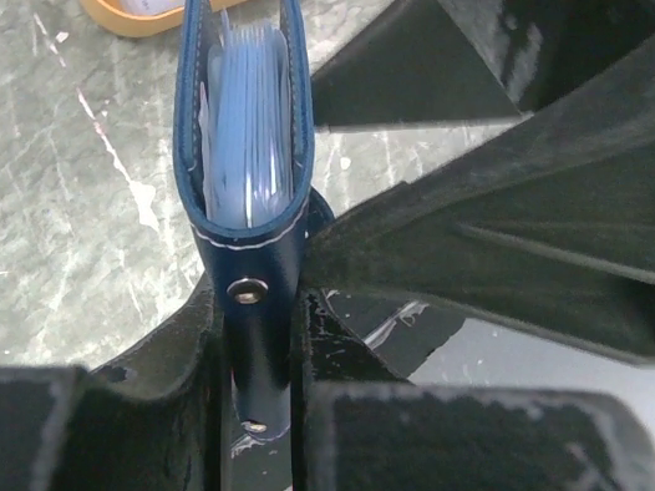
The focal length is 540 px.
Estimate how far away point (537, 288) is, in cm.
11.5
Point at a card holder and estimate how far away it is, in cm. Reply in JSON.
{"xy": [243, 138], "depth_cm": 9.6}
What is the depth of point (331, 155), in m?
0.469
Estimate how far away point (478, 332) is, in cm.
52.2
